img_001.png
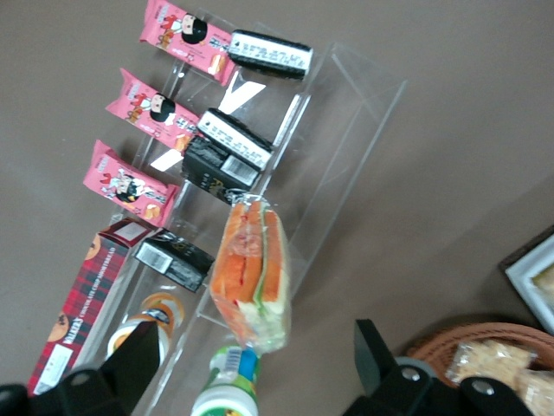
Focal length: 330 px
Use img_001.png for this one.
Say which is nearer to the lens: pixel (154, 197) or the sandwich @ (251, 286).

the sandwich @ (251, 286)

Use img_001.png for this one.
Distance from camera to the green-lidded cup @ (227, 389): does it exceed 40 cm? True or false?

false

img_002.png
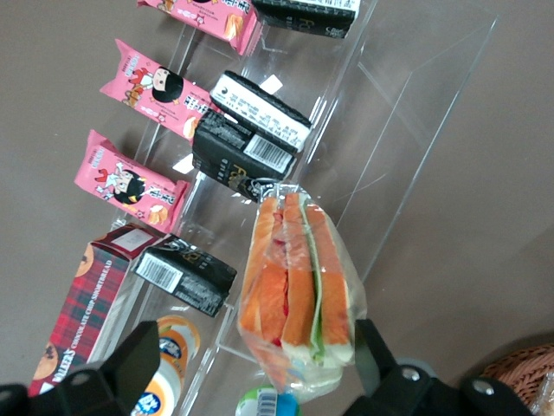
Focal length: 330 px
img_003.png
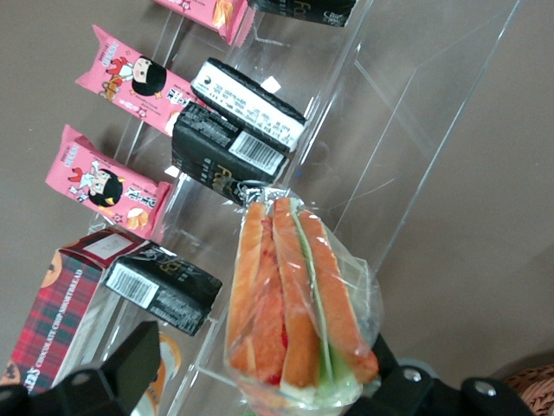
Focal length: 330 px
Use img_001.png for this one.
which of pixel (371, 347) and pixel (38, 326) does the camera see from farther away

pixel (38, 326)

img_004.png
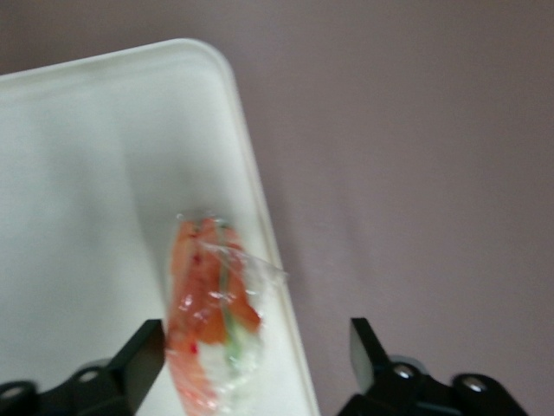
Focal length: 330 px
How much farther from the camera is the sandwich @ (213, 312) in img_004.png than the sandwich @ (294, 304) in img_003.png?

4 cm

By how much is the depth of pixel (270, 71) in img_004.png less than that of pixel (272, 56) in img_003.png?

8 cm

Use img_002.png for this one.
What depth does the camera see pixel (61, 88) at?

38 cm

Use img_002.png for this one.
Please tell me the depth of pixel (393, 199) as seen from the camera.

38 cm

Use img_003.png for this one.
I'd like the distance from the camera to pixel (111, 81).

28 cm

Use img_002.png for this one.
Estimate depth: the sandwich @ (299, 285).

15 cm

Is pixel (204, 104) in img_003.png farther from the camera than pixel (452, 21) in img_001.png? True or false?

false

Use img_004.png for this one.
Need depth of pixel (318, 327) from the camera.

26 cm

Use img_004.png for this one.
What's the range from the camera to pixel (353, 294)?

26 cm

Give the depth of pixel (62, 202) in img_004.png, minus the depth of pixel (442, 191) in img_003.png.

-11 cm

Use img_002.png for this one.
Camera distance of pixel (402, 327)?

41 cm

